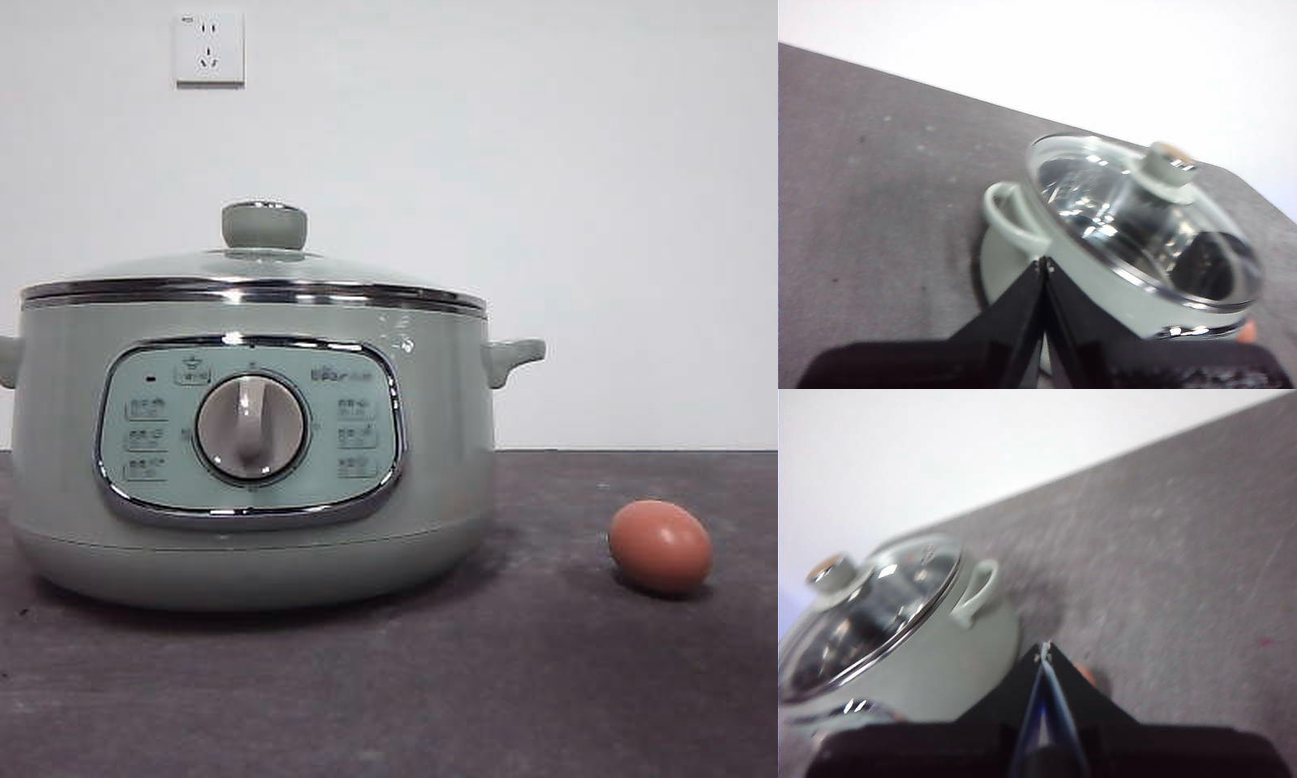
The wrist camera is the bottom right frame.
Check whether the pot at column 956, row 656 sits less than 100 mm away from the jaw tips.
No
